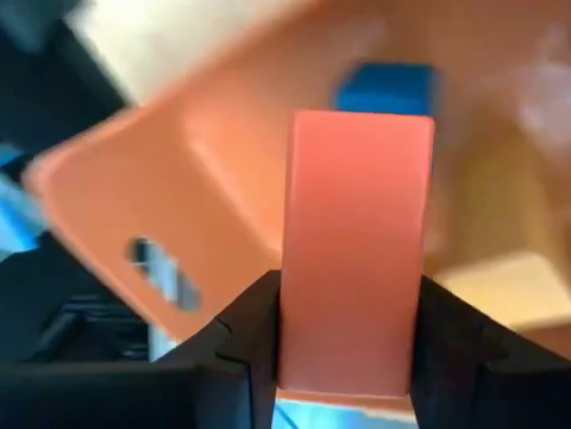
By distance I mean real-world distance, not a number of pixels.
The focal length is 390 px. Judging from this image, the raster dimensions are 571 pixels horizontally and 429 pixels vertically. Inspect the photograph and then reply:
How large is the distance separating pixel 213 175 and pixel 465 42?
0.14 m

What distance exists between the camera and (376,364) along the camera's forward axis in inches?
3.22

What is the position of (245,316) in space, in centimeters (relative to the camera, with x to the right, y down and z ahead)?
(-0.8, 2.0, 7.5)

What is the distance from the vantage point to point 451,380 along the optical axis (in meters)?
0.07

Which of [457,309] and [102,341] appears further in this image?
[102,341]

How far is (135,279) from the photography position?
183mm

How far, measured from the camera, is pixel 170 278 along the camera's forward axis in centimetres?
20.0

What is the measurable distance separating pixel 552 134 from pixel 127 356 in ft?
1.39

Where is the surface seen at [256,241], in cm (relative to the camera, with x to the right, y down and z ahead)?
(-1.7, 1.6, 22.9)

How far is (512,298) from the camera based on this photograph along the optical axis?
0.12 metres

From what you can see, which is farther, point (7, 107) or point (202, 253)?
point (7, 107)

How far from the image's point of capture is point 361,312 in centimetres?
8.1

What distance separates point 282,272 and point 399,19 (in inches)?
3.99

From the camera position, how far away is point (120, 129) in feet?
0.48

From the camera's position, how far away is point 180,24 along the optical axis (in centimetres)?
16.8

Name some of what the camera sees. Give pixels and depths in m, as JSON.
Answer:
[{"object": "tan block", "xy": [520, 286], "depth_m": 0.112}, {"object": "orange-red brick", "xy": [358, 215], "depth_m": 0.080}, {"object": "blue block", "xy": [387, 87], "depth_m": 0.115}]

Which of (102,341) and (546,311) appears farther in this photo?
(102,341)
